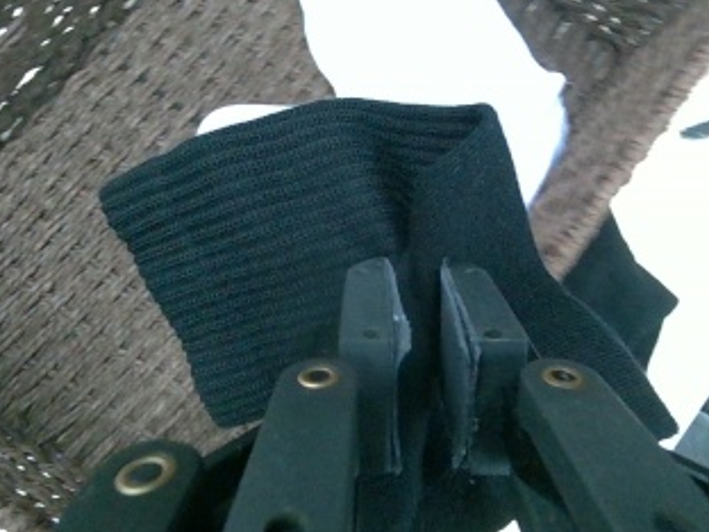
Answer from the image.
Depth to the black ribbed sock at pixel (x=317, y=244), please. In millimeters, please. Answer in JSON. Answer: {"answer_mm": 129}
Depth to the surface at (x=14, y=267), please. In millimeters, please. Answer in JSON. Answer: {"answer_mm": 268}
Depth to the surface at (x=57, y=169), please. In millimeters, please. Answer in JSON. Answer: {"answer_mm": 272}
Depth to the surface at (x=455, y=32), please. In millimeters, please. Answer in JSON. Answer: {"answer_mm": 280}
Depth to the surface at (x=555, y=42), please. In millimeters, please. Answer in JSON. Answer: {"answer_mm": 303}
